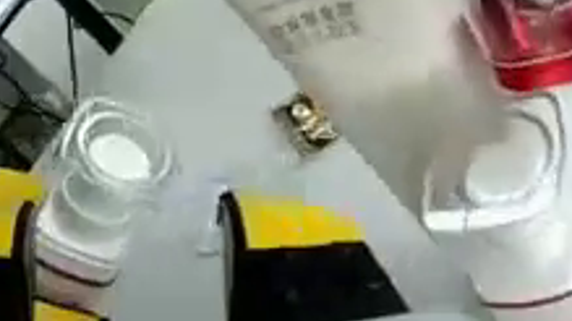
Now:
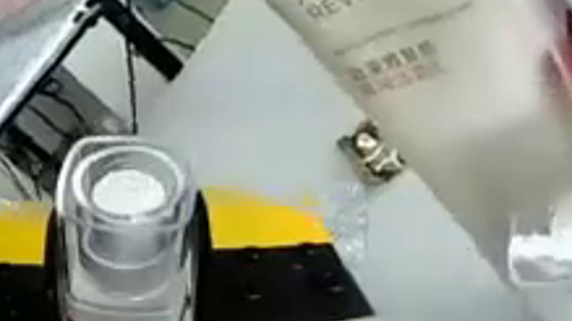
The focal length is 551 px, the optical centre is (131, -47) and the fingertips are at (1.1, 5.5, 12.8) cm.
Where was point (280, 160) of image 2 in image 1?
[217, 130]
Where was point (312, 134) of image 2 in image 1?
[247, 104]
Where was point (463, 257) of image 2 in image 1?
[391, 213]
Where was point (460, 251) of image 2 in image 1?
[389, 208]
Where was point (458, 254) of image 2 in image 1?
[387, 211]
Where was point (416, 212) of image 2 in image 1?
[351, 178]
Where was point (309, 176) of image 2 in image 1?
[246, 146]
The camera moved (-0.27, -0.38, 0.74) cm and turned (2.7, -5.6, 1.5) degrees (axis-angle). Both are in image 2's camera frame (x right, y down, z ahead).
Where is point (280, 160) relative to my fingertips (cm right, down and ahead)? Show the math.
In image 1: (217, 130)
Lens distortion: too large to triangulate
Depth by eye ≈ 33.9 cm
Right of the camera ≈ 10.0 cm
Down from the camera ≈ 13.8 cm
Offset = (right, down, depth) - fingertips = (10.0, 13.8, 33.9) - (1.1, 5.5, 12.8) = (8.9, 8.3, 21.1) cm
Between the fingers? no
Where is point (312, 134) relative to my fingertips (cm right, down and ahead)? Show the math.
In image 1: (247, 104)
Lens distortion: too large to triangulate
Depth by eye ≈ 33.7 cm
Right of the camera ≈ 12.0 cm
Down from the camera ≈ 12.0 cm
Offset = (right, down, depth) - fingertips = (12.0, 12.0, 33.7) - (1.1, 5.5, 12.8) = (10.9, 6.5, 20.9) cm
Between the fingers? no
